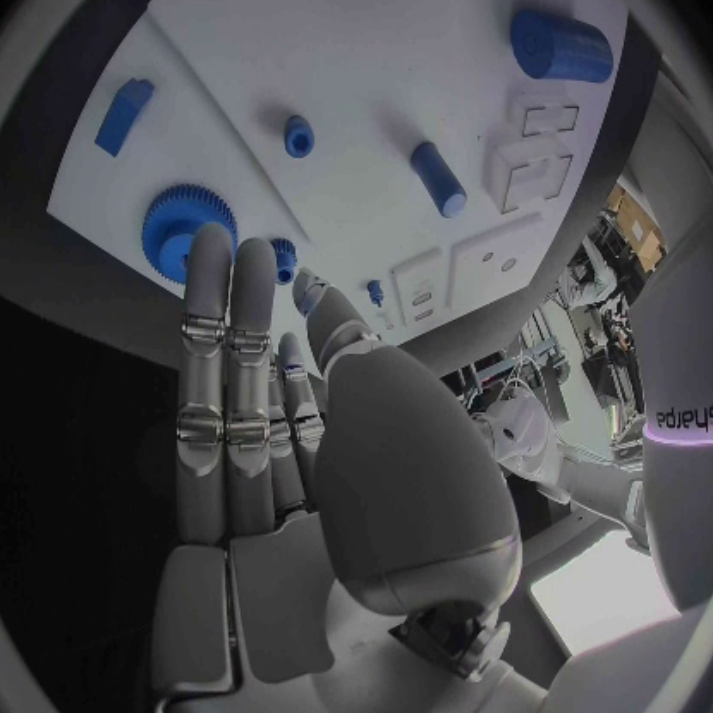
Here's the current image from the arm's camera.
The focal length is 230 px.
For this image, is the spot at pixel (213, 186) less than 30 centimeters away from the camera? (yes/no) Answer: yes
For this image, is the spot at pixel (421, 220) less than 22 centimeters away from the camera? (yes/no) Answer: yes
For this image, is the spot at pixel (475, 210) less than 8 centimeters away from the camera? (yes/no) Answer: no
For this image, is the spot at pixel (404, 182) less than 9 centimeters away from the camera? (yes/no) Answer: no
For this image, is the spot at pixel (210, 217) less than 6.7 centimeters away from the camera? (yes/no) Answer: no
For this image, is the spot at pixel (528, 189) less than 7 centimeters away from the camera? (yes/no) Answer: no
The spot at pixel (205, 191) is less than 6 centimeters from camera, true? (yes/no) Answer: no
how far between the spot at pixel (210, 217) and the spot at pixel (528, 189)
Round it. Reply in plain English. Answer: A string stretched from the spot at pixel (210, 217) to the spot at pixel (528, 189) would measure 22 centimeters.
